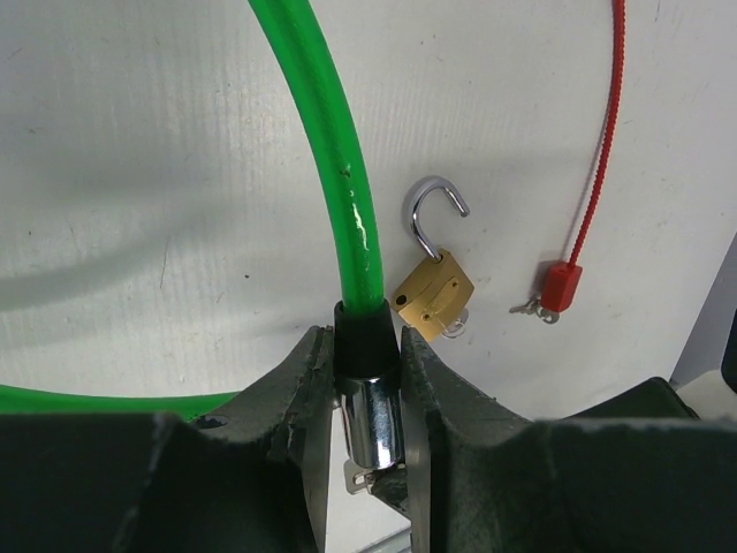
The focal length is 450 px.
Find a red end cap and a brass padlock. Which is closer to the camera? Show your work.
Red end cap: pixel (561, 279), depth ≈ 32.9 cm
Brass padlock: pixel (431, 298), depth ≈ 26.7 cm
Depths: 26.7 < 32.9
Closer to the camera: brass padlock
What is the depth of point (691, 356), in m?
0.600
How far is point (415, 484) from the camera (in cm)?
9.6
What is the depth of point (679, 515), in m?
0.029
